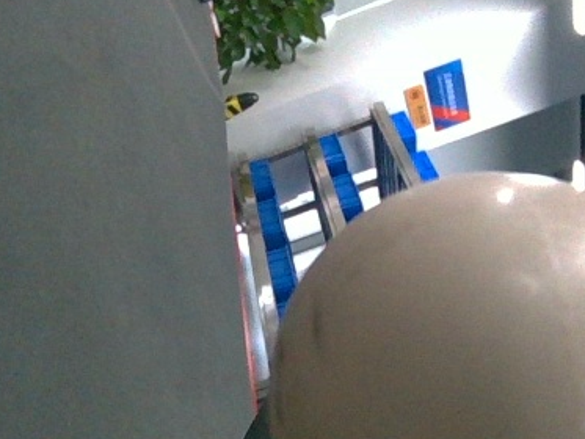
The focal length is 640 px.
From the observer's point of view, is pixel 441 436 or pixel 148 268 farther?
pixel 148 268

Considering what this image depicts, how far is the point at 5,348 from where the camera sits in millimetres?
388

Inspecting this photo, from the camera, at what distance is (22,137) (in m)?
0.51

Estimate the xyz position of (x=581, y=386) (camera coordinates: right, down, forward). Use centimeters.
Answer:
(3.4, 1.9, 7.1)

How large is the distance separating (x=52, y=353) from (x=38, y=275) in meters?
0.06

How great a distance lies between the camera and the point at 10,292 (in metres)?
0.41

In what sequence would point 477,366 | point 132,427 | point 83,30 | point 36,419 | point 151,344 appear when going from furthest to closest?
point 83,30, point 151,344, point 132,427, point 36,419, point 477,366

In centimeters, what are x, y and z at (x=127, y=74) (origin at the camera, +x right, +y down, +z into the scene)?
(-22.6, -20.1, 86.6)

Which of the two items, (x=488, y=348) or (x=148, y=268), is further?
(x=148, y=268)

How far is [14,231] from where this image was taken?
44.6 cm

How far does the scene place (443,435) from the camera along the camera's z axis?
7.4 cm

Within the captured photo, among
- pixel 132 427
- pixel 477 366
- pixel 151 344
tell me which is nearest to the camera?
pixel 477 366

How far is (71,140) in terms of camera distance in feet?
1.99

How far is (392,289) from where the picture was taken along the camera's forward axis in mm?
80

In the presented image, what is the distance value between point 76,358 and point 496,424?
0.45 m

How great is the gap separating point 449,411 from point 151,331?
1.948 ft

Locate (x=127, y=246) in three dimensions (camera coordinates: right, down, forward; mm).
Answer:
(-171, 28, 653)

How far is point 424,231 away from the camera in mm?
82

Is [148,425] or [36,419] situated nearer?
[36,419]

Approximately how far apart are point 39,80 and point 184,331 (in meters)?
0.32

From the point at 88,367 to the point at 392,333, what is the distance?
1.485ft

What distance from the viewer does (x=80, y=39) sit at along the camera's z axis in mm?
727

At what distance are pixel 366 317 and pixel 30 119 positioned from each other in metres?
0.52
